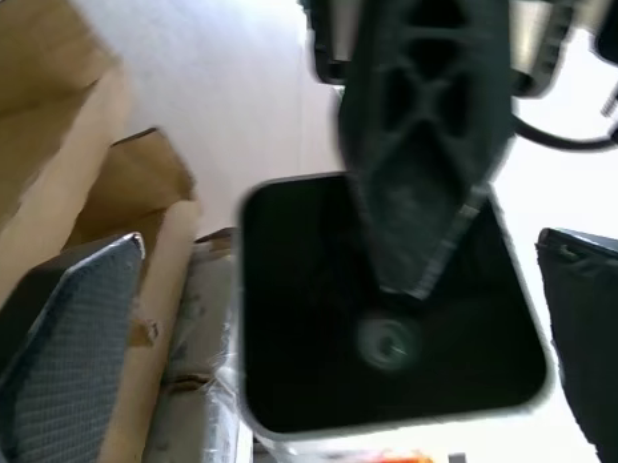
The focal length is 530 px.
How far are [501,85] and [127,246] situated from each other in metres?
0.07

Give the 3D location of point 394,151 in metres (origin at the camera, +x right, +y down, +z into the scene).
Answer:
(0.013, -0.012, 0.081)

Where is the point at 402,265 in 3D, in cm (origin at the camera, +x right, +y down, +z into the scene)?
(1.4, 0.5, 8.2)

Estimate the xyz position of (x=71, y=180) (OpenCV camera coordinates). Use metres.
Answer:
(-0.058, -0.013, 0.127)

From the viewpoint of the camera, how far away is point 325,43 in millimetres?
114

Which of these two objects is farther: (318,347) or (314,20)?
(314,20)

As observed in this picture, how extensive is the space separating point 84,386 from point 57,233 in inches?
2.32

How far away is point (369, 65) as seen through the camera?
8.2 cm

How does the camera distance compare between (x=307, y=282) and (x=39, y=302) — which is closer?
(x=39, y=302)

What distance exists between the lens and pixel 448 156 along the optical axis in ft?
0.27

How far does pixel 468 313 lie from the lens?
85 mm

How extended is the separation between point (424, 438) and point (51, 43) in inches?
4.61

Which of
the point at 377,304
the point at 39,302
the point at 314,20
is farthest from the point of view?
the point at 314,20

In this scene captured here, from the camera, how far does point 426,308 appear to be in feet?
0.28

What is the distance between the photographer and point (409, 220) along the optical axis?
8.2cm

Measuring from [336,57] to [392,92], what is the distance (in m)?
0.04

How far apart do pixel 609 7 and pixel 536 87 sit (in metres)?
0.02

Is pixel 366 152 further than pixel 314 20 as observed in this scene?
No

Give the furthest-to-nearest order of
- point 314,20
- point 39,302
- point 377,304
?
point 314,20 → point 377,304 → point 39,302

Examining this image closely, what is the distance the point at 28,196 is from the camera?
112 mm

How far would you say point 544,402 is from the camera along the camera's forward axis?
3.00 inches

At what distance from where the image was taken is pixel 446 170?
83mm
